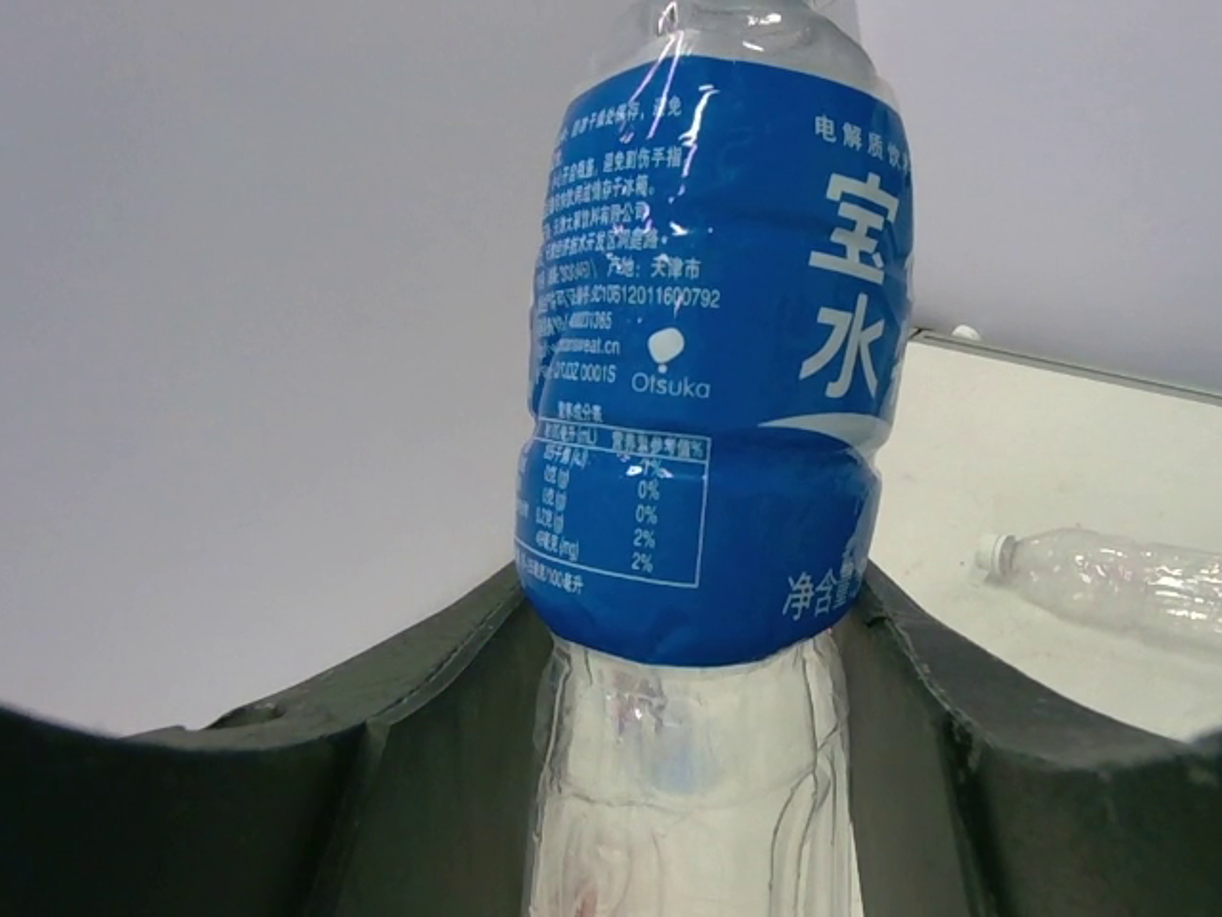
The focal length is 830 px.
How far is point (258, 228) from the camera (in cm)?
60.9
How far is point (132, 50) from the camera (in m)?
0.528
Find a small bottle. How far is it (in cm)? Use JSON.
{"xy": [1182, 597], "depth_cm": 61.1}
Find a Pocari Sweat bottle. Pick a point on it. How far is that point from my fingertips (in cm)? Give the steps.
Where the fingertips would meet: pixel (701, 563), depth ≈ 14.9 cm
Pocari Sweat bottle: pixel (720, 291), depth ≈ 9.2 cm
Forward = object depth - fingertip depth = 9.2 - 14.9 = -5.7 cm
Right of the fingertips ≈ 0.4 cm
Down from the fingertips ≈ -3.6 cm
Distance = sqrt(forward^2 + right^2 + down^2) = sqrt((-5.7)^2 + 0.4^2 + (-3.6)^2) = 6.8 cm
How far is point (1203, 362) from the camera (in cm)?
85.6
